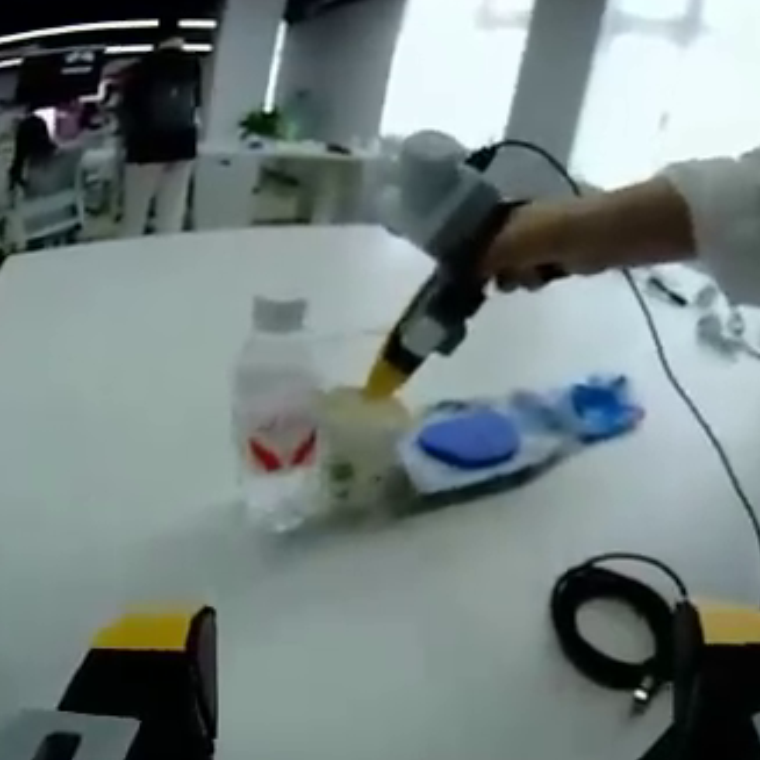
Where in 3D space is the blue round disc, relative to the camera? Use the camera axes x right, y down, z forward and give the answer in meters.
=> 0.041, 0.039, 0.475
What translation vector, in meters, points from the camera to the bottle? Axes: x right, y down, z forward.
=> -0.093, -0.011, 0.289
